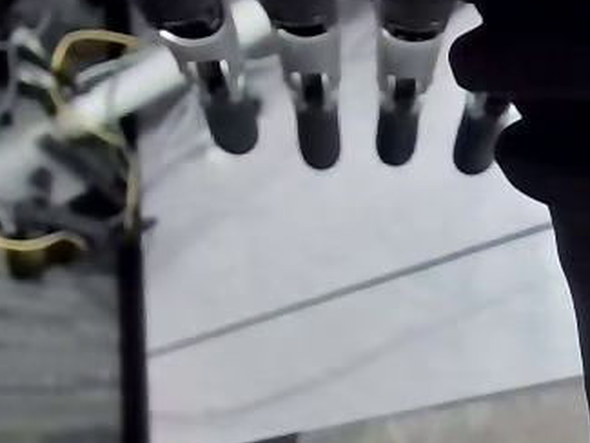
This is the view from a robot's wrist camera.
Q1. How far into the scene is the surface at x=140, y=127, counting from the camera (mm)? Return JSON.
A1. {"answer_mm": 1021}

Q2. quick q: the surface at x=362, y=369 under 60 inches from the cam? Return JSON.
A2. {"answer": true}

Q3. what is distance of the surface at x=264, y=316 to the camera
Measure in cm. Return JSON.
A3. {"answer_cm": 78.0}

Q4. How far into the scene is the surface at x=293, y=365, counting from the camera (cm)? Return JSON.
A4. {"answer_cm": 73.0}

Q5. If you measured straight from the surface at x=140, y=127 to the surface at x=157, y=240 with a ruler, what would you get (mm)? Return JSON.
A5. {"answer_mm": 219}

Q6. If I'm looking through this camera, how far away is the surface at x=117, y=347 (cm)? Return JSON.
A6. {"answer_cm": 90.1}

